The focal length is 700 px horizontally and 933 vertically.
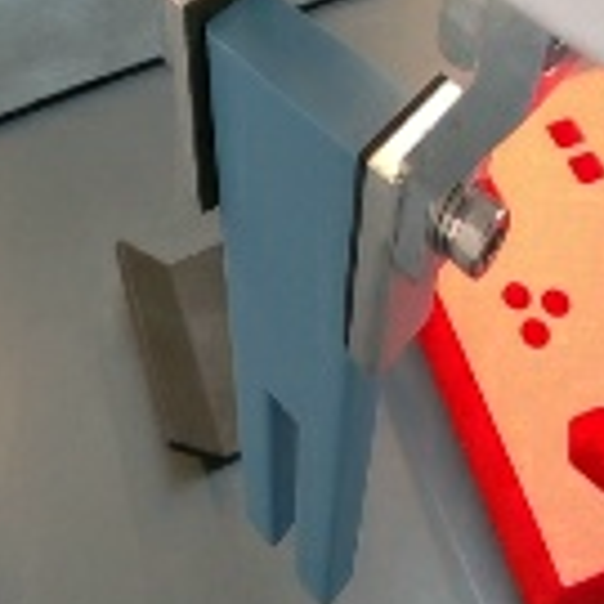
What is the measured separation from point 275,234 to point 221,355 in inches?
11.02

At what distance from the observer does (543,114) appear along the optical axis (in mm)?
447

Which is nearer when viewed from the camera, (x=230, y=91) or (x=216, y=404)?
(x=230, y=91)

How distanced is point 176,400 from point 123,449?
0.046m

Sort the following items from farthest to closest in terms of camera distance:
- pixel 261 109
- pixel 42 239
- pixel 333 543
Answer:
pixel 42 239
pixel 333 543
pixel 261 109

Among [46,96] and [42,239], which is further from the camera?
[46,96]

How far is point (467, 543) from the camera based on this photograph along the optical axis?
0.362 metres

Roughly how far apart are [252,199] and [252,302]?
27 millimetres

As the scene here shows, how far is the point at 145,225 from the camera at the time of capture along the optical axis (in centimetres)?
48.7

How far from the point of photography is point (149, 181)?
50.9 cm

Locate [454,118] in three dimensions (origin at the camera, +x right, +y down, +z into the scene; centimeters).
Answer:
(2.3, -2.1, 10.9)

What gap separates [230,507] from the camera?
37.8 cm

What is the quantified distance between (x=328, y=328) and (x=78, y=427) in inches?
11.82

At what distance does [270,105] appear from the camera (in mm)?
128

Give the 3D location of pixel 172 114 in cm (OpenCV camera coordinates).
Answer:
(-10.0, -10.8, 54.3)

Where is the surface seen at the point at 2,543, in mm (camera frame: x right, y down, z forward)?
(-167, 101, 374)

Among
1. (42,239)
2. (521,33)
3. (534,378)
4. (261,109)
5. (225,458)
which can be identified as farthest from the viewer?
(42,239)

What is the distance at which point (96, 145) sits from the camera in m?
0.531

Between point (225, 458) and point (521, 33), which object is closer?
point (521, 33)

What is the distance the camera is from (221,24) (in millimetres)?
134

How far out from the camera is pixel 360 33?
0.578 meters

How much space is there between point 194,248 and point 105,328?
0.241 feet

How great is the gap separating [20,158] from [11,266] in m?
0.085
